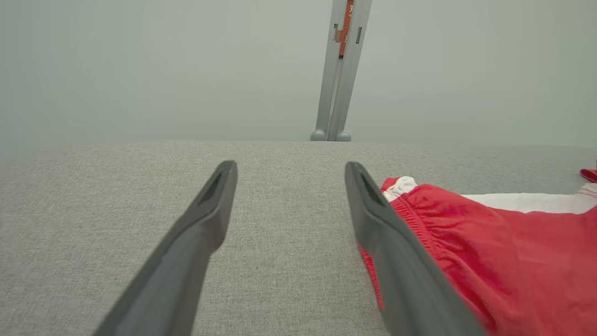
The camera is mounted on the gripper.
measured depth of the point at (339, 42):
60 cm
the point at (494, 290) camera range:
18 cm
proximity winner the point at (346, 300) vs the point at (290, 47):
The point at (346, 300)
